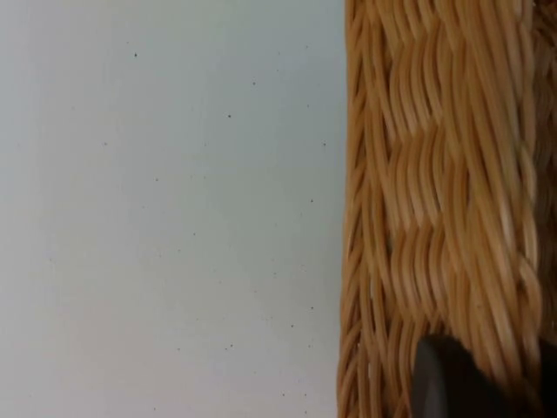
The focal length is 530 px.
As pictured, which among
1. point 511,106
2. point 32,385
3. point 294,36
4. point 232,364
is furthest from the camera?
point 294,36

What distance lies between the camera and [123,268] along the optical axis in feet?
0.756

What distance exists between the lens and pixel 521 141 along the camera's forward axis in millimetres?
110

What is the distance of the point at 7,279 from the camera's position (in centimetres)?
21.1

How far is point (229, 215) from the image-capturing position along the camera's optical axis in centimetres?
25.5

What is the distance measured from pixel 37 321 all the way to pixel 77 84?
0.335 feet

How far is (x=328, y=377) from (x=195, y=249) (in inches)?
3.61

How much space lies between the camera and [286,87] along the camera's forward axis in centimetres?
28.1

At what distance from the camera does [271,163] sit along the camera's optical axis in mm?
270

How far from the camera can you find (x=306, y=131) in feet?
0.926

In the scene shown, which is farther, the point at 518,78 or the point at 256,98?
the point at 256,98

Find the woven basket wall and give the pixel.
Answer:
(445, 191)

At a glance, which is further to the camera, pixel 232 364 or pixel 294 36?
pixel 294 36

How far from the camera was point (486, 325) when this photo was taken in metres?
0.107

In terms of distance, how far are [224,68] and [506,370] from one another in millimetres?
207

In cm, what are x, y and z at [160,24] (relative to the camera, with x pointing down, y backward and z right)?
(-9.2, -25.6, -5.8)

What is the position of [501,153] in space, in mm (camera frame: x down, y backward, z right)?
(-13, -110, 45)

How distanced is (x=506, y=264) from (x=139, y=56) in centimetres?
19.9
